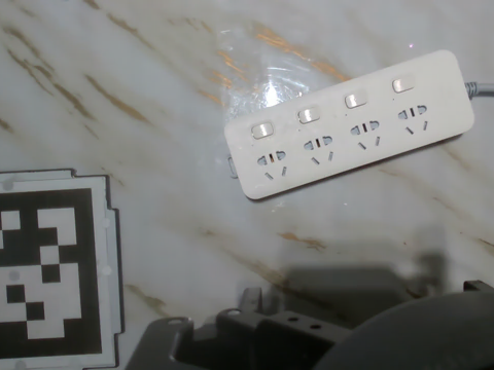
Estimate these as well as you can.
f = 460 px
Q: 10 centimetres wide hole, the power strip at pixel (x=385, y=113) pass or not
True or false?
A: True.
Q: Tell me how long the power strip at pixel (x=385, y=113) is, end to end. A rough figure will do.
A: It's 21 centimetres long.
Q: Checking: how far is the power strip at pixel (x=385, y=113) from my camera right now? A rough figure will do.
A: 40 centimetres.
